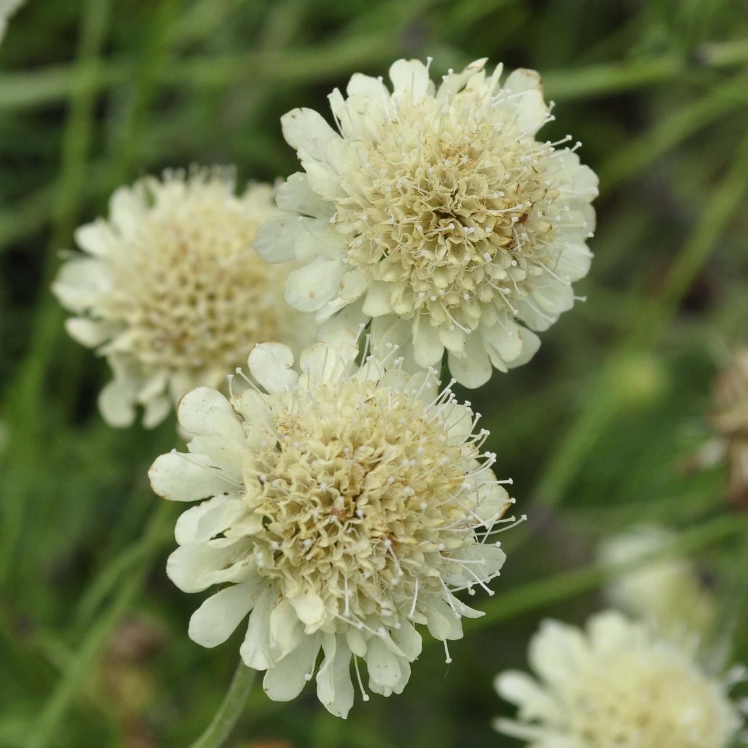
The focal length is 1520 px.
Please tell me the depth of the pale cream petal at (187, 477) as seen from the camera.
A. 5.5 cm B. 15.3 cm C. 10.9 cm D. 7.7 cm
B.
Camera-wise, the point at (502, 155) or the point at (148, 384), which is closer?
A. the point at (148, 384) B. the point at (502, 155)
B.
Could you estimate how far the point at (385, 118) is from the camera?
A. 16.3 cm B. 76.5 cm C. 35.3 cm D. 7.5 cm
A.
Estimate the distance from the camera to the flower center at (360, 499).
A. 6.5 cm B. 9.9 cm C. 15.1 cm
C.
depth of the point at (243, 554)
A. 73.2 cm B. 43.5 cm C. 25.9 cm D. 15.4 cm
D.
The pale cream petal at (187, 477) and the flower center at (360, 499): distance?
1.8 cm
